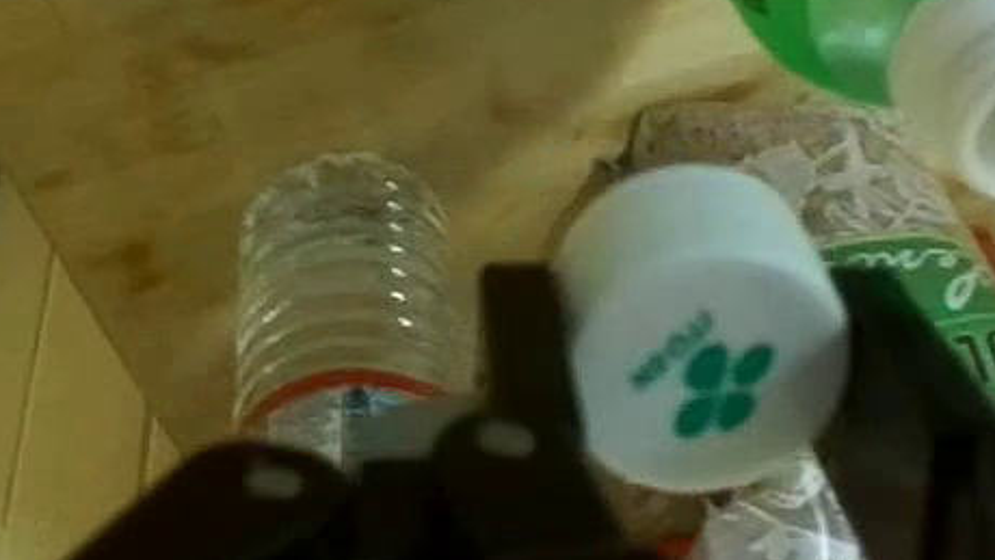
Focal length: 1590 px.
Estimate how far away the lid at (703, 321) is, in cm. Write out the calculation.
Actual size ≈ 3.4 cm
Opposite edges: (675, 165), (733, 487)
Apparent size = √((733 − 675)² + (487 − 165)²) = 327 px
Depth = focal length × actual size / apparent size = 1590 × 3.4 / 327 = 16.5 cm
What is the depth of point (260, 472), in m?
0.12
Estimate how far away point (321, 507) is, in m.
0.12
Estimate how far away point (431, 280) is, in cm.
44.3
